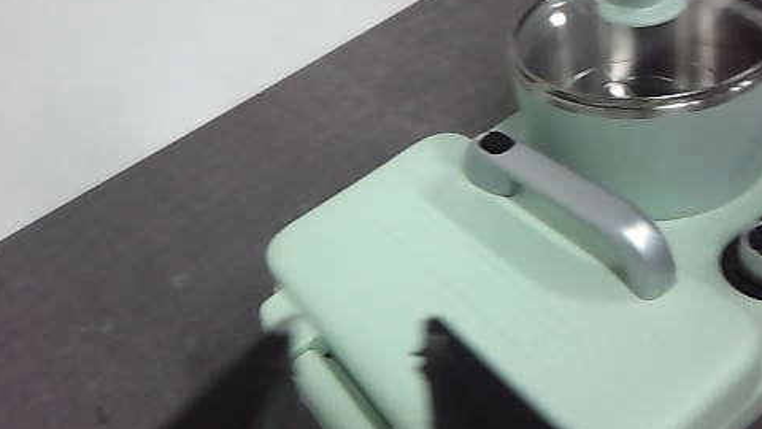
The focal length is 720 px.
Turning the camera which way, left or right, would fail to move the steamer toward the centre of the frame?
Left
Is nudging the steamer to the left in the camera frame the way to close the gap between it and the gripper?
Yes
